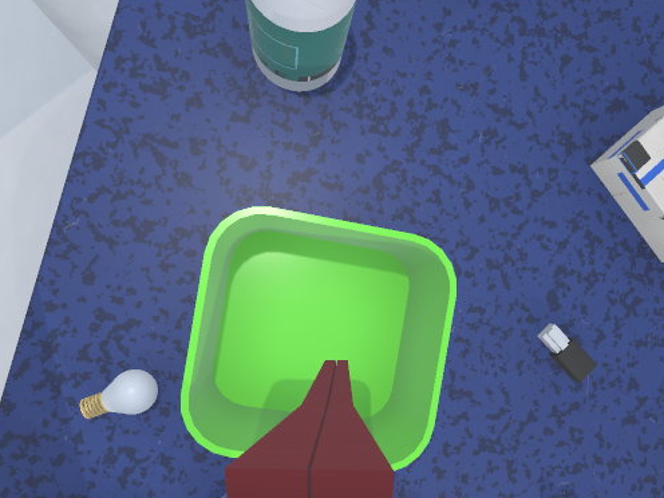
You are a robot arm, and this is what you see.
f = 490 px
Question: Does the hand have to go higher or lower in its camera image to point at the bottle?
Answer: up

Question: Say whether the bin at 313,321 is left of the gripper. (Y/N)
Answer: Y

Question: How much do the fingers need to go left or right to get in line with the bottle?
Answer: 1.9 cm left

Question: What offset, measured in the gripper's frame, separates the fingertips from the bulb at 122,395?
Answer: 11.8 cm left; 4.4 cm down; 7.0 cm forward

Question: how far left or right do the fingers have to go to be in line with the plug
Answer: 13.7 cm right

Question: How far ahead of your fingertips is the bin, counting only the way the gripper faces?
Answer: 11.5 cm

